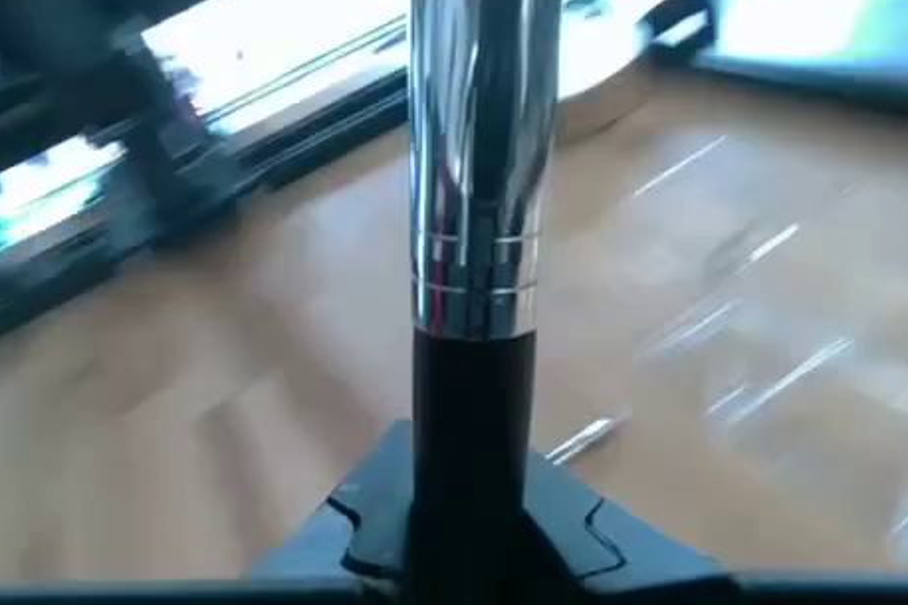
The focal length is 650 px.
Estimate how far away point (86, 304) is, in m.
0.502
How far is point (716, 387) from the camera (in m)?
0.267
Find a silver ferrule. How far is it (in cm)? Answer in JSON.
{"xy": [486, 16], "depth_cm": 6.1}
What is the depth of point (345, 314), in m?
0.386
